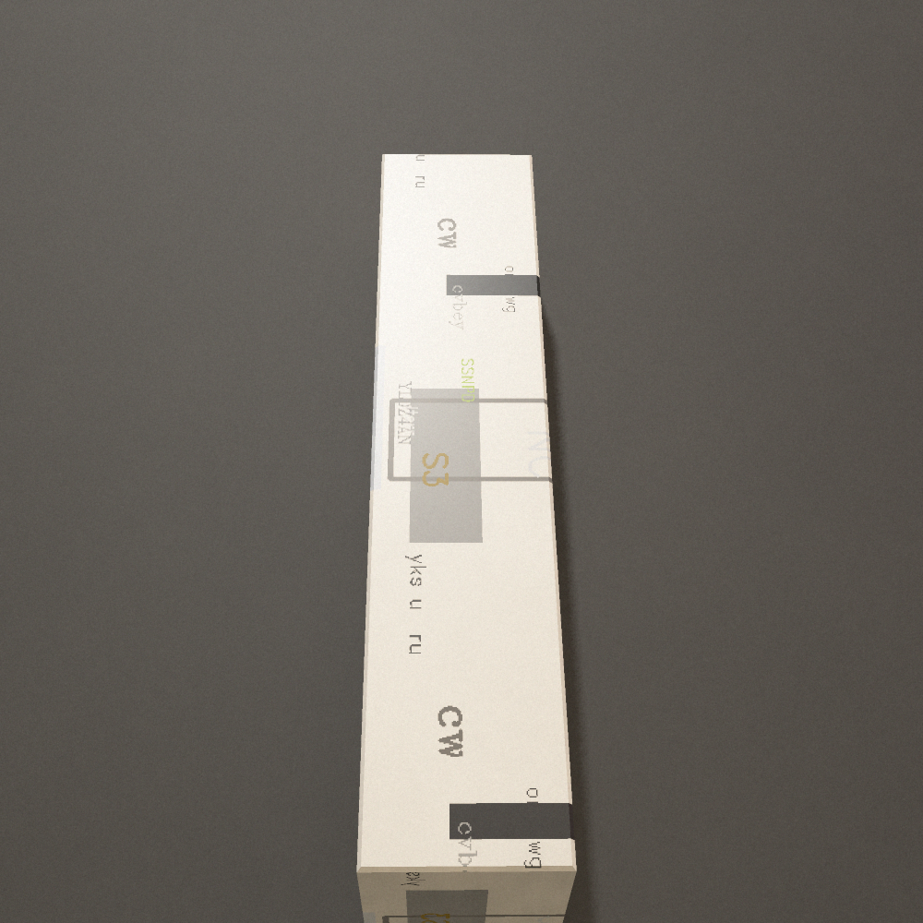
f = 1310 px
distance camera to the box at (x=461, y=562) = 28.1 centimeters
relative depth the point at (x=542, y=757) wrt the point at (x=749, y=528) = -7.7 centimeters
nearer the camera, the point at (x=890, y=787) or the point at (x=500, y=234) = the point at (x=890, y=787)
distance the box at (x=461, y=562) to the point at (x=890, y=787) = 11.0 centimeters
